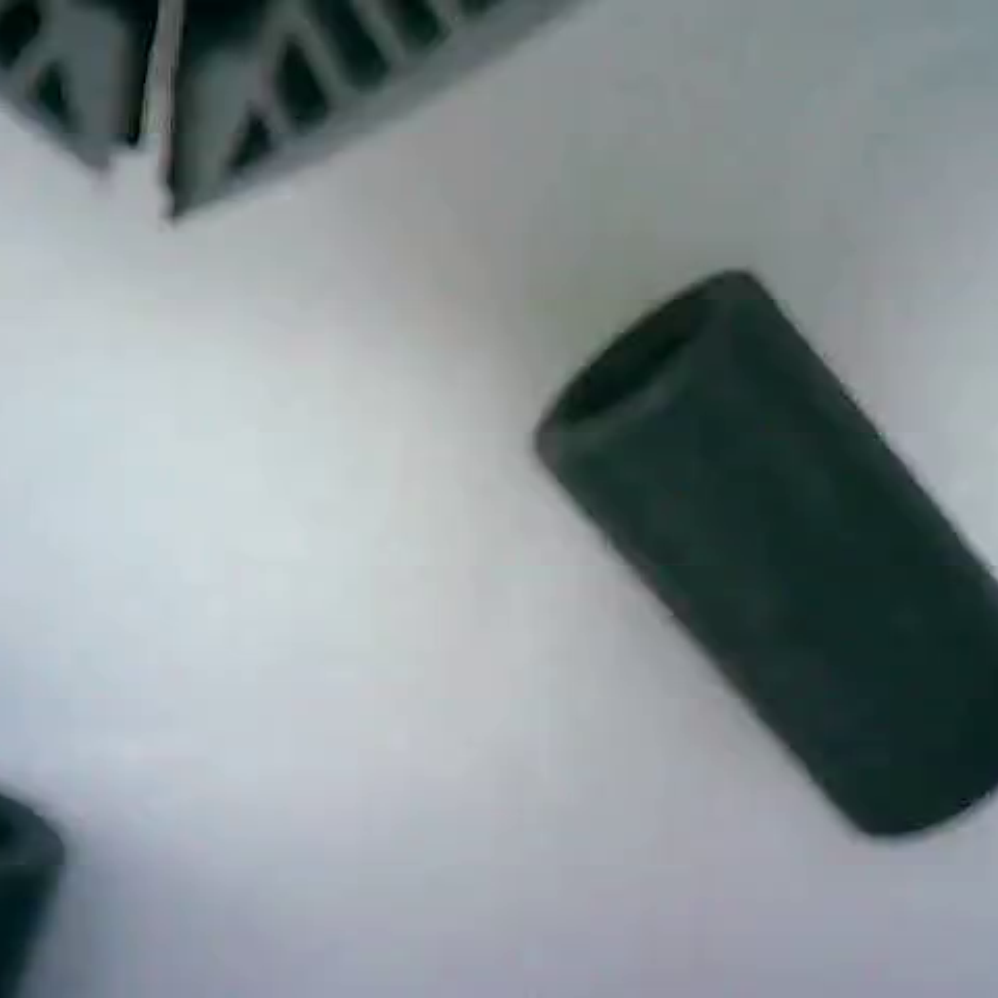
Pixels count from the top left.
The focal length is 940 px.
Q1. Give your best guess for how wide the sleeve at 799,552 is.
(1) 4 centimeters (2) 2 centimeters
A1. 2

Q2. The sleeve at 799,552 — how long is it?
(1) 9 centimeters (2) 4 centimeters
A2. 2

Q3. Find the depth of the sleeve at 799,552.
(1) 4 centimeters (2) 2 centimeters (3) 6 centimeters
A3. 3

